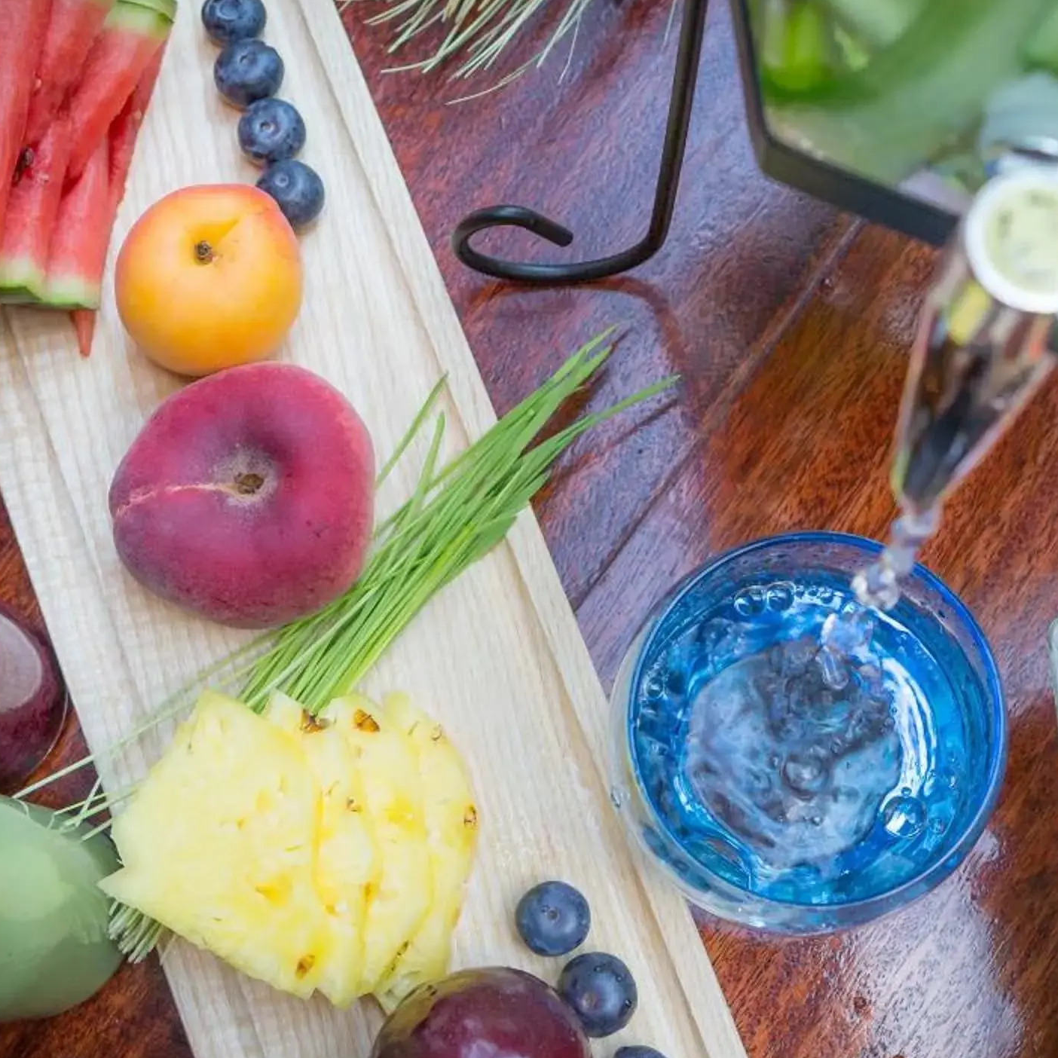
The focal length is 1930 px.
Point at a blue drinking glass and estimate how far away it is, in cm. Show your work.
Location: (893, 776)
Endpoints: (622, 672), (988, 808)
Span in the image = √((988 − 622)² + (808 − 672)²) = 390 px
Real span ≈ 9.8 cm
Depth = focal length × real span / span in the image = 1930 × 9.8 / 390 = 48.5 cm
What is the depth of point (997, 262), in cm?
34.7
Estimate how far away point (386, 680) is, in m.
0.501
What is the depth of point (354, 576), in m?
0.491
